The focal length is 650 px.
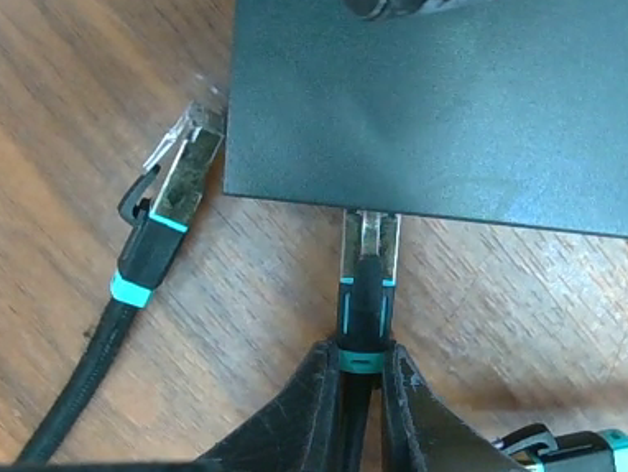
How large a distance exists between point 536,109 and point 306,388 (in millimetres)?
64

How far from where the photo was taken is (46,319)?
15.7 centimetres

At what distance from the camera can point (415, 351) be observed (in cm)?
15.0

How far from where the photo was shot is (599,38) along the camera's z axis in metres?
0.112

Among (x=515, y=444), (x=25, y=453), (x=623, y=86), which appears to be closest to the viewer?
(x=623, y=86)

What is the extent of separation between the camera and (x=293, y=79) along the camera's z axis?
0.119m

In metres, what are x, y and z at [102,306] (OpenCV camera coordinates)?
(-0.049, 0.017, 0.156)

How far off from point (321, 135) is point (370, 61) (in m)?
0.016

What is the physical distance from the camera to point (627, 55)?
4.40 inches

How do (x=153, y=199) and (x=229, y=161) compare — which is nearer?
(x=229, y=161)

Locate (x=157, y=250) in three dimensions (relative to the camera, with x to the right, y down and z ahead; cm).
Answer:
(-3.4, 0.3, 14.3)

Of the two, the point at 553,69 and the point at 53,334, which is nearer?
the point at 553,69

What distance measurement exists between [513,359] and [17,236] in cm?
11.9

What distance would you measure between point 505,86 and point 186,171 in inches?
2.67

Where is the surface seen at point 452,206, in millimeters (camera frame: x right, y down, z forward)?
(26, -5, 118)

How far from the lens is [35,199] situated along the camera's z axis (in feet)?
0.501

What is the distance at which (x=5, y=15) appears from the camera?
14.7 centimetres

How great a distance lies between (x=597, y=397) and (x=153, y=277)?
4.23 inches

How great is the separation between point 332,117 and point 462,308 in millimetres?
57

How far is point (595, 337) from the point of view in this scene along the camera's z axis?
146mm

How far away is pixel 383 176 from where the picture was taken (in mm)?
119

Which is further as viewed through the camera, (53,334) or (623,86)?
(53,334)

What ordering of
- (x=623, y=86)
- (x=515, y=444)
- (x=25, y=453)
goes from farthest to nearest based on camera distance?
(x=25, y=453), (x=515, y=444), (x=623, y=86)
